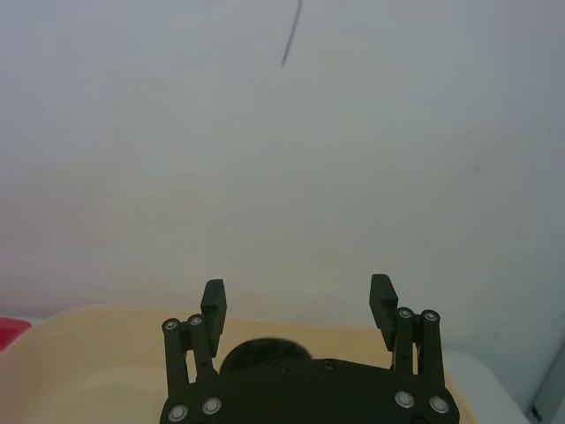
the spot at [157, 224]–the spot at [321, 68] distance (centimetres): 23.1
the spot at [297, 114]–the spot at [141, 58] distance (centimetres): 15.0
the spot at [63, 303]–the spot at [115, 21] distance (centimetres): 31.6
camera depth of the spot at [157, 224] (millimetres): 374
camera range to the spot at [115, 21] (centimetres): 29.6
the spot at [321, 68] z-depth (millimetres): 311
